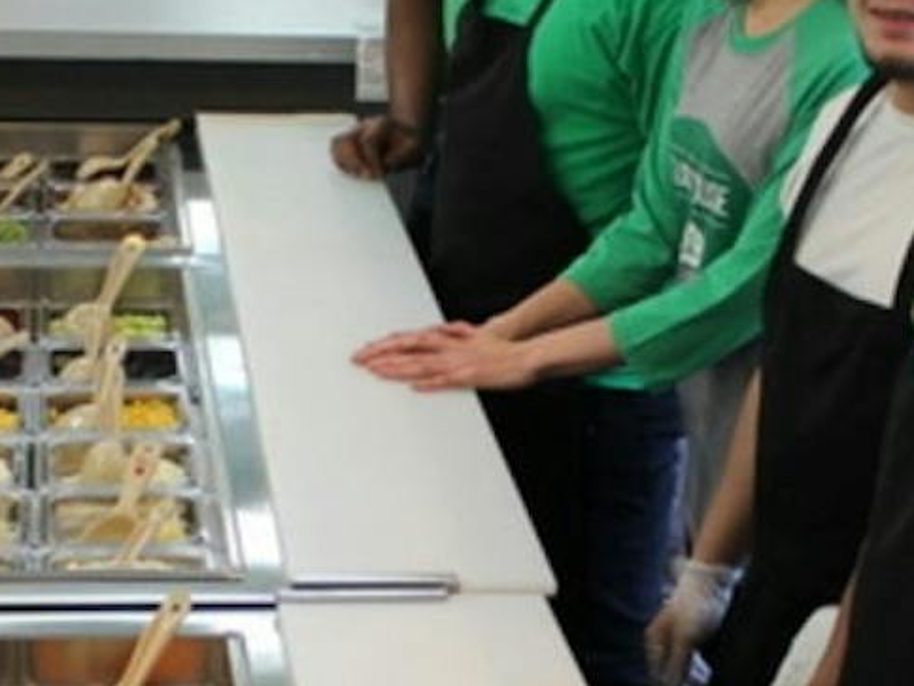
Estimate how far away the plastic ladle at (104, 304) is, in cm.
385.7
